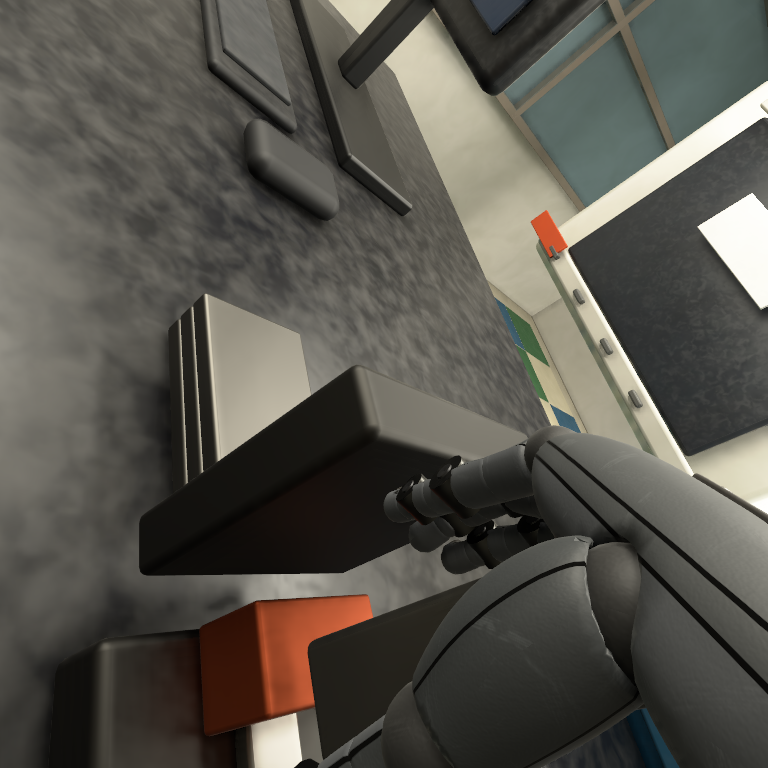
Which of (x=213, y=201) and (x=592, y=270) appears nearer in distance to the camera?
(x=213, y=201)

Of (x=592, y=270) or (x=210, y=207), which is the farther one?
(x=592, y=270)

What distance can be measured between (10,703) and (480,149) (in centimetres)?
424.9

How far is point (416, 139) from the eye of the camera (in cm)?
186.8

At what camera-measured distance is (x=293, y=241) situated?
2.622 feet

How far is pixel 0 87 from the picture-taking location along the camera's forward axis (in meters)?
0.51

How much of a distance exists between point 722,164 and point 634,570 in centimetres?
282.8

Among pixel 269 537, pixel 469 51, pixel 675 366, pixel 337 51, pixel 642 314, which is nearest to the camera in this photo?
pixel 269 537

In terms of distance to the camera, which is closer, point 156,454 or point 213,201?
point 156,454

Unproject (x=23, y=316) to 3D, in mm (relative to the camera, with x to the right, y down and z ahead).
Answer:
(-283, -53, 408)

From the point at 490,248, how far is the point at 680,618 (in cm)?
511.4

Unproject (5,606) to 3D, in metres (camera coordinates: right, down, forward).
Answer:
(-0.225, 0.132, 0.309)

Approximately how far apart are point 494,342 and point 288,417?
44.87 inches

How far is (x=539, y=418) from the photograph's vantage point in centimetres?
130.7

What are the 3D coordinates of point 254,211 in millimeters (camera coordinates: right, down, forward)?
(-189, -251, 756)

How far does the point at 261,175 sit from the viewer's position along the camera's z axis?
791 millimetres

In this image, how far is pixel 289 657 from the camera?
296 mm

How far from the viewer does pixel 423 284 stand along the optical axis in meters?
1.15

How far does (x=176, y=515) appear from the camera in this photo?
0.989 ft

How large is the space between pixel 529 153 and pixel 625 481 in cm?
452.9

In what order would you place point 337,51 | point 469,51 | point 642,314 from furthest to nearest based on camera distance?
point 642,314 > point 337,51 > point 469,51

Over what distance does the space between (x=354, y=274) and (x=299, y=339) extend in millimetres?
376

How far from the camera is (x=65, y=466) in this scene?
0.38 meters
